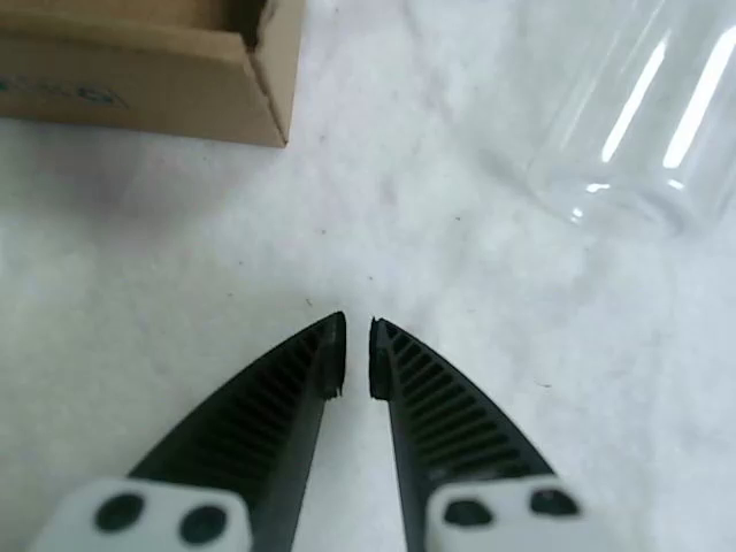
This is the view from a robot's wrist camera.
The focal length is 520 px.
**Question:** Tell me the distance from the viewpoint to the point at column 63, row 442. Answer in meters. Roughly is fine.
**Answer:** 0.14 m.

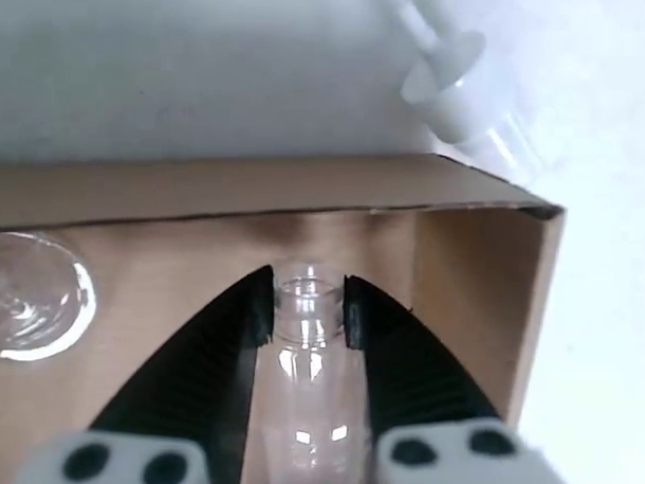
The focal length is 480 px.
**Question:** Tell me the distance from the viewpoint to the point at column 198, row 440. Answer in meters. Roughly is fine.
**Answer:** 0.08 m.

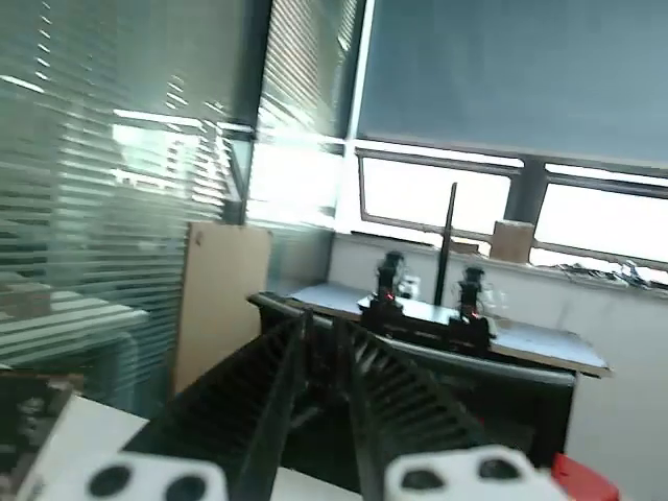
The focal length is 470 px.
**Question:** Tell me the distance from the viewpoint to the point at column 379, row 403. Answer in meters. Roughly is fine.
**Answer:** 0.09 m.

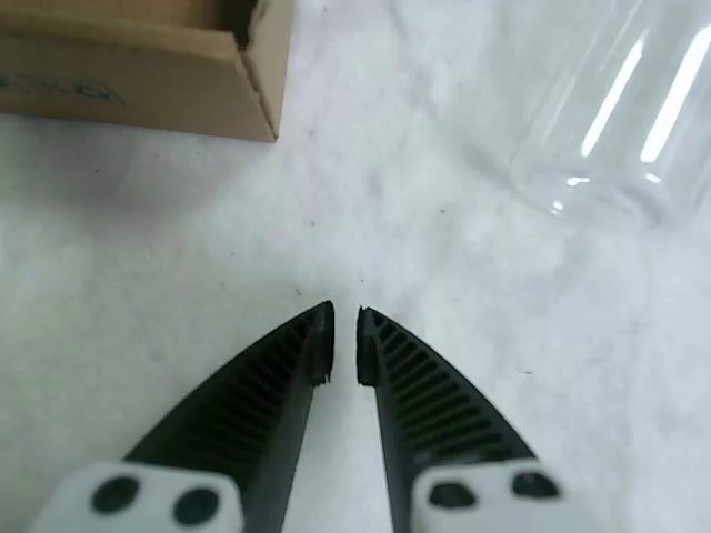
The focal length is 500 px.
**Question:** Tell me the distance from the viewpoint to the point at column 636, row 223. Answer in meters. Roughly is fine.
**Answer:** 0.15 m.

